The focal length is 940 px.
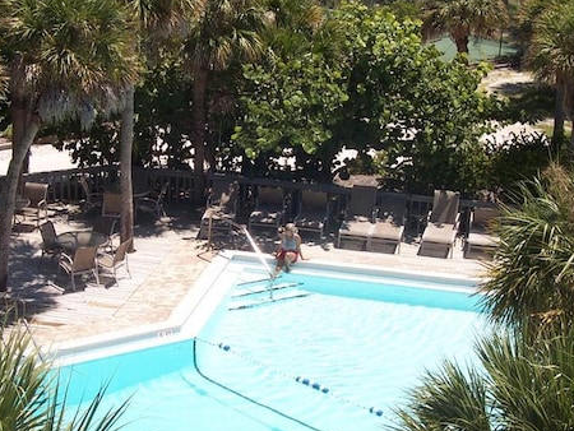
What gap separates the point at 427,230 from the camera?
17033mm

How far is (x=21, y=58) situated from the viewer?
12698 mm

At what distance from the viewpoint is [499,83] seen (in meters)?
34.0

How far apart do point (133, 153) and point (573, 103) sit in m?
8.64

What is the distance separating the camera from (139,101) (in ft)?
60.3

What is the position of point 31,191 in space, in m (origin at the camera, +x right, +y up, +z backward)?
(-4.75, 0.44, -17.53)

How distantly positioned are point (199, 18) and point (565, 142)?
828cm

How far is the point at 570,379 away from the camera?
638 centimetres

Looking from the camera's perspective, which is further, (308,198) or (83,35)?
(308,198)

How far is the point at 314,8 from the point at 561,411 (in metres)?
13.7

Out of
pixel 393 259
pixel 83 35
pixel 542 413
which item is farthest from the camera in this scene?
pixel 393 259

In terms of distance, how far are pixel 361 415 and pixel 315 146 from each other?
6.25 metres

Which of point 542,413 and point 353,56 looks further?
point 353,56

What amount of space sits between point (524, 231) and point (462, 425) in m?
2.68

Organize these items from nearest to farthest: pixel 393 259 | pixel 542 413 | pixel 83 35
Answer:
pixel 542 413, pixel 83 35, pixel 393 259

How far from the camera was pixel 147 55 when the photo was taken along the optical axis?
53.0ft

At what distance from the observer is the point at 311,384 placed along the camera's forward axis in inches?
491

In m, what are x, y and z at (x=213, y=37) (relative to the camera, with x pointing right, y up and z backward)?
(-1.31, 3.18, -16.92)

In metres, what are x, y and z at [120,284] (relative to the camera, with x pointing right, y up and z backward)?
(-2.63, -1.10, -14.84)

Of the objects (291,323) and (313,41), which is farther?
(313,41)

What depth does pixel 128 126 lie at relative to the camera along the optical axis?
16036 mm

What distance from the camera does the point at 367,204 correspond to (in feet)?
58.3

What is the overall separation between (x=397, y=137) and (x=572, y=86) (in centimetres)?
344
